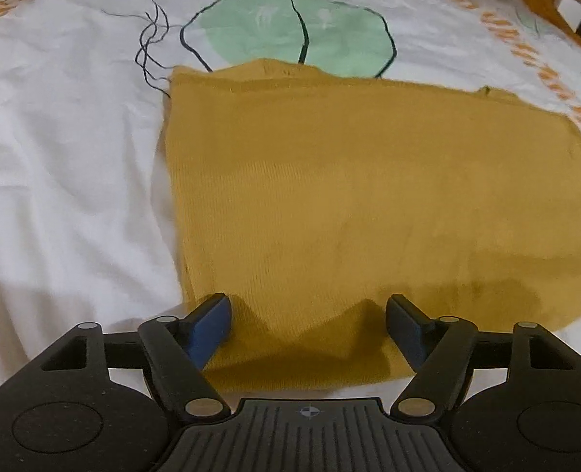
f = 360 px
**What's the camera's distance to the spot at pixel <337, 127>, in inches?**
9.1

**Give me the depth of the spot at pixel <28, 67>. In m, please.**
0.235

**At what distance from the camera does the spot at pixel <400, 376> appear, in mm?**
143

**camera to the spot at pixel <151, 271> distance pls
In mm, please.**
154

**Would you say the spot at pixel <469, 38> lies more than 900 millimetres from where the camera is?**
No.

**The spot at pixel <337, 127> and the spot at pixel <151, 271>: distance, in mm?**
150

